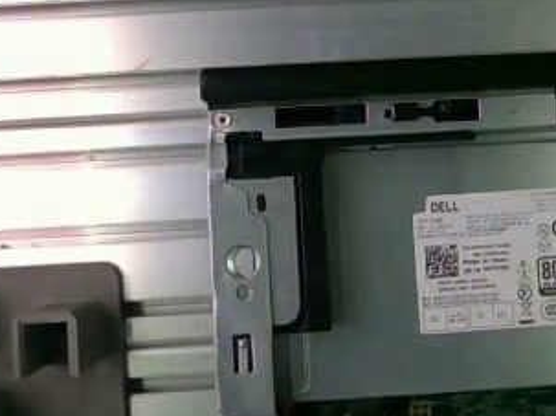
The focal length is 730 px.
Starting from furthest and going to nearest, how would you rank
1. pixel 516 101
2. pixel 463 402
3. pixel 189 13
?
1. pixel 189 13
2. pixel 463 402
3. pixel 516 101

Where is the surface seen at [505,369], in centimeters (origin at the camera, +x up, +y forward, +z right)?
(-5.0, 22.2, 7.0)

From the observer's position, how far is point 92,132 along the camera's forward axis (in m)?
0.387

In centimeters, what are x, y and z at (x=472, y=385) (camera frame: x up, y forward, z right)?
(-5.5, 22.2, 6.0)

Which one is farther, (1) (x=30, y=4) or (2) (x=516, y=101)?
(1) (x=30, y=4)

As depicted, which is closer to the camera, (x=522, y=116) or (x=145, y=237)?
(x=522, y=116)

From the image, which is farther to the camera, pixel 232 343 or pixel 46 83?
pixel 46 83

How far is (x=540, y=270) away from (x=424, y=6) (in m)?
0.203

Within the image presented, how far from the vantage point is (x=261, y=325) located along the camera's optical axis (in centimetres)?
21.2

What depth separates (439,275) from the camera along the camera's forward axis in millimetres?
222

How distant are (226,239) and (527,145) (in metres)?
0.096

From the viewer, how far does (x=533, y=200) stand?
0.723 ft

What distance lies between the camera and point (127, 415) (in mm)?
383

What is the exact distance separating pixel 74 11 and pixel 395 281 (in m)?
0.252

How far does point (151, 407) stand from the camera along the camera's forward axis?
385 millimetres

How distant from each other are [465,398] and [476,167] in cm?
18.0

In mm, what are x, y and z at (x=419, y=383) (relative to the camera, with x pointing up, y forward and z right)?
(-54, 223, 44)

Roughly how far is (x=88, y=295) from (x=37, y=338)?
0.037 m

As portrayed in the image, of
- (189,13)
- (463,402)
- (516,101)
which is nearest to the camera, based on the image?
(516,101)

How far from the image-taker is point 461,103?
21.1cm

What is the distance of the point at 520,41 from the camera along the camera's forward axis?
376 millimetres

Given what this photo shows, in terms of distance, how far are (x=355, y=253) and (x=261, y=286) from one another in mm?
32

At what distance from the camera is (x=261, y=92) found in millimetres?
212
